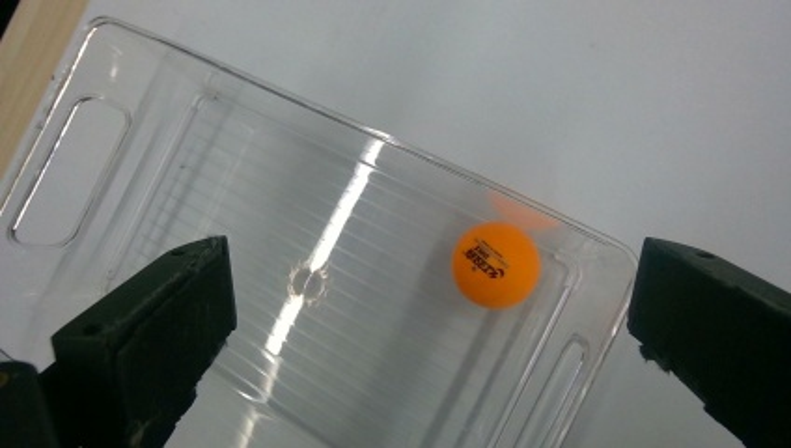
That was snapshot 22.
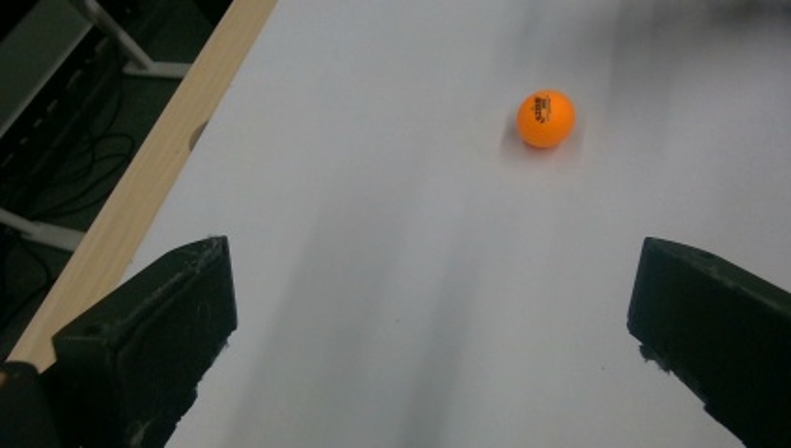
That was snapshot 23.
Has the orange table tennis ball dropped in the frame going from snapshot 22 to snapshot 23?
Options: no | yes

no

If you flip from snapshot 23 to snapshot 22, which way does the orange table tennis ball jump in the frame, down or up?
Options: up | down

down

